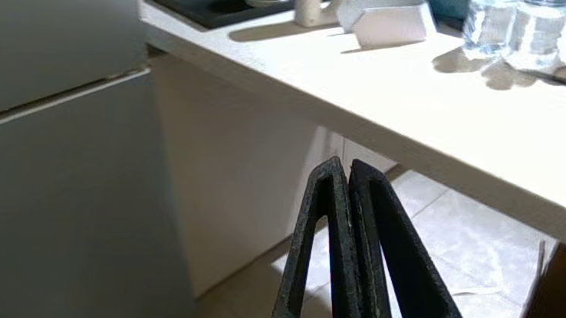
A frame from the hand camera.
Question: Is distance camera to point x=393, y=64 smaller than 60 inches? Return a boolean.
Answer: true

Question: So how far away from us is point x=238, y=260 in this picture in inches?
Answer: 54.6 inches

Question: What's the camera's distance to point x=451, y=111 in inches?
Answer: 24.0 inches

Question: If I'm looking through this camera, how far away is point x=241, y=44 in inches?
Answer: 31.5 inches

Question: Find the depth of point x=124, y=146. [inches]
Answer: 35.0 inches

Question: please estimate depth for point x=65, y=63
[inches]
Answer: 30.0 inches

